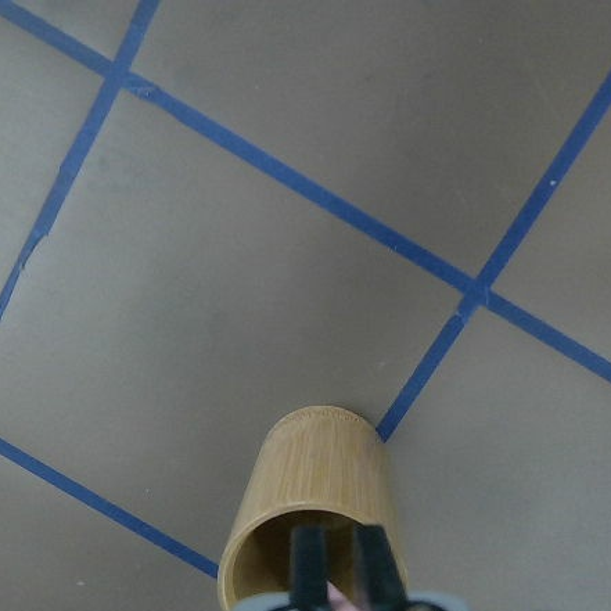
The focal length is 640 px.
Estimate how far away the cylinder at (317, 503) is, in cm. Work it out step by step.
Actual size ≈ 7.5 cm
Edges: (238, 515), (390, 493)
Size in pixels = √((390 - 238)² + (515 - 493)²) = 154 px
Distance from the camera = focal length × actual size / size in pixels = 640 × 7.5 / 154 = 31.2 cm
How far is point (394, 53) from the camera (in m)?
0.344
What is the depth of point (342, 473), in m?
0.298
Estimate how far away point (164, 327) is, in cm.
38.7
